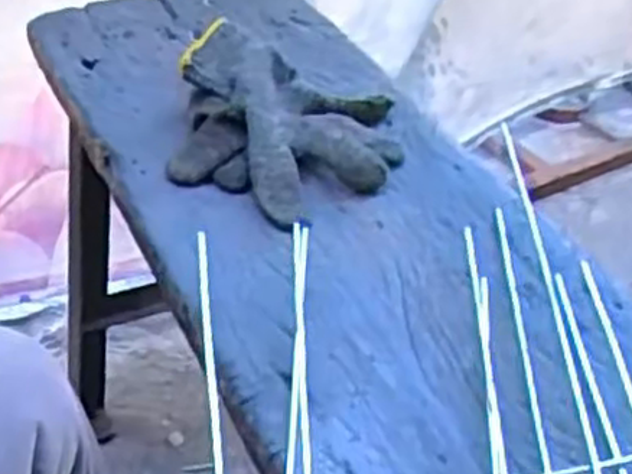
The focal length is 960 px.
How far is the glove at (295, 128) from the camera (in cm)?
68.6
